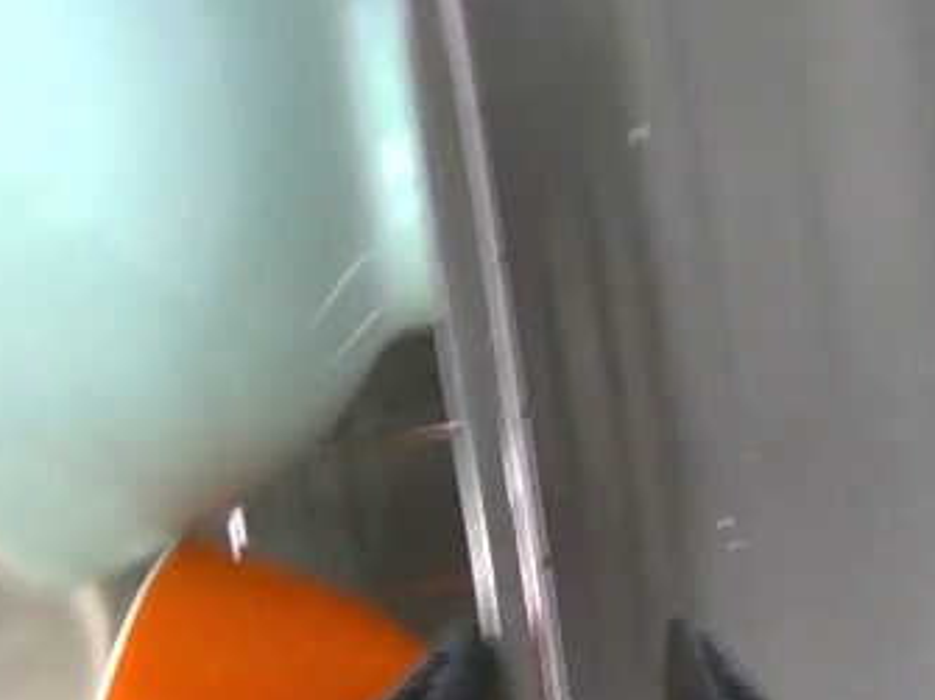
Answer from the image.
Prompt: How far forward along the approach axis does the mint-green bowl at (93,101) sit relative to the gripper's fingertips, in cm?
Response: 3.2

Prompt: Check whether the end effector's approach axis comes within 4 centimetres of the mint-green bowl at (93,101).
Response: no

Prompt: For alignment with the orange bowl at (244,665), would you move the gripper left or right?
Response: left

